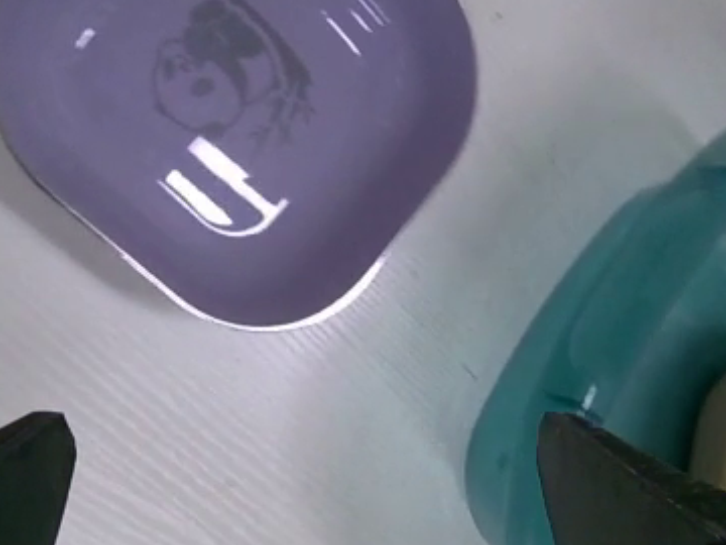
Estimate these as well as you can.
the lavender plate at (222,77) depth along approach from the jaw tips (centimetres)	16
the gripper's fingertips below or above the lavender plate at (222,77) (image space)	below
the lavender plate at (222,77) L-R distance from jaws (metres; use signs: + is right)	-0.03
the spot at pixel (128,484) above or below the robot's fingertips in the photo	below
